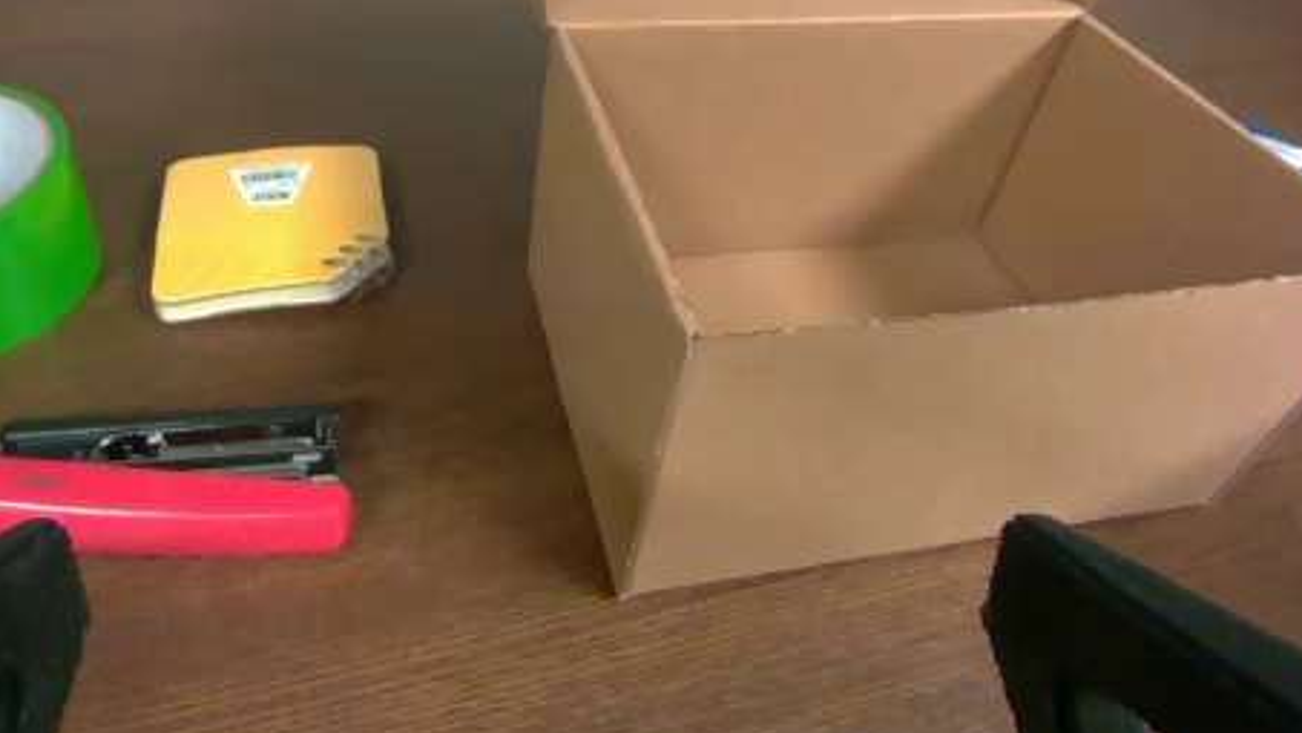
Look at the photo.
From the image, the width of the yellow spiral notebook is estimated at 3.0 inches.
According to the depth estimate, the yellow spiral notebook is 13.2 inches from the camera.
